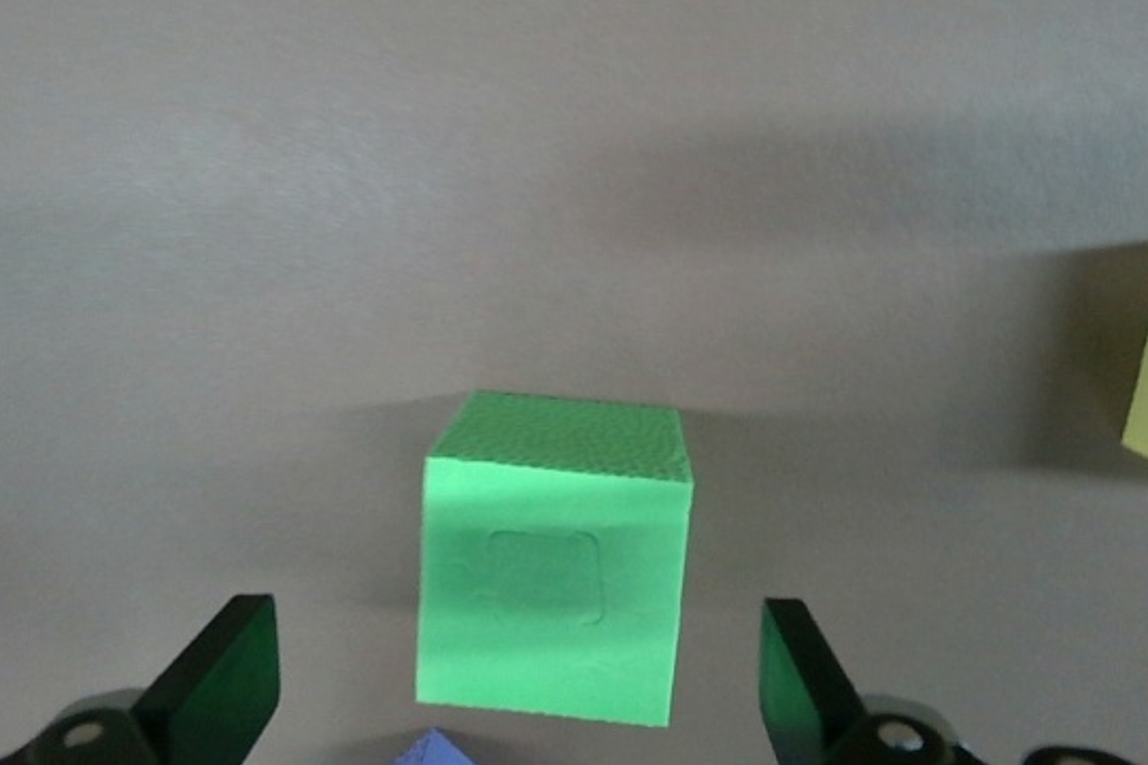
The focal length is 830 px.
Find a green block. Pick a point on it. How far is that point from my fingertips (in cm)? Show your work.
Where the fingertips would meet: at (518, 645), depth ≈ 16.4 cm
Green block: at (555, 506), depth ≈ 18.6 cm
Forward = object depth − fingertip depth = 18.6 − 16.4 = 2.2 cm
Right of the fingertips ≈ 0.7 cm
Down from the fingertips ≈ -2.3 cm
Straight-line distance = √(forward² + right² + down²) = √(2.2² + 0.7² + (-2.3)²) = 3.3 cm
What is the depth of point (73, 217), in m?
0.240
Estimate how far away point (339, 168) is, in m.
0.234
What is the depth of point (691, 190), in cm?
23.0
